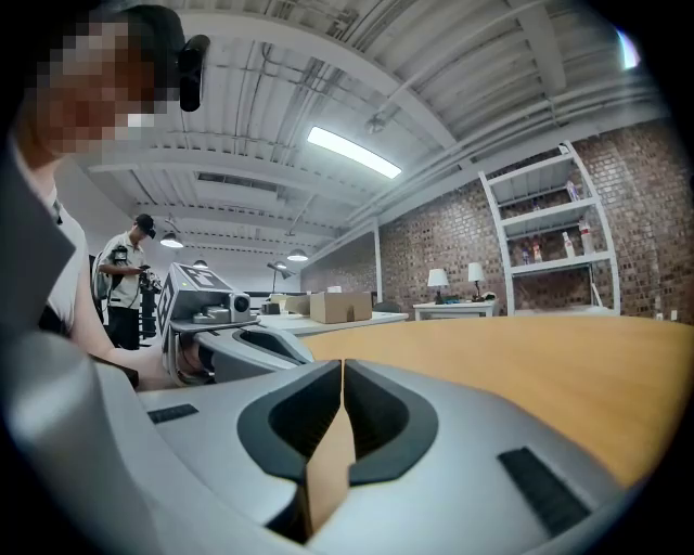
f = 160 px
Q1. What is the true 3D distance from pixel (x=355, y=308) to pixel (x=435, y=227)? Report lengths in m.
A1. ~2.14m

Q2. Give the depth of pixel (x=472, y=347) relative to the camera. Report lengths in m.
A2. ~0.28m

Q3. Between pixel (x=256, y=352) and pixel (x=429, y=288), what's the distance? Report lengths in m.
A3. ~2.51m

Q4. What's the range from the camera to pixel (x=355, y=308)? Report lengths in m.
A4. ~0.71m

Q5. Which of pixel (x=256, y=352) and pixel (x=435, y=227) is at the front, depth-wise?
A5. Pixel (x=256, y=352)

Q6. Pixel (x=472, y=347) is how far from pixel (x=387, y=278)? Report lengths in m.
A6. ~2.75m

Q7. By how much does the camera's distance to pixel (x=381, y=278) exceed its distance to pixel (x=429, y=288)? Report lengths in m.
A7. ~0.84m

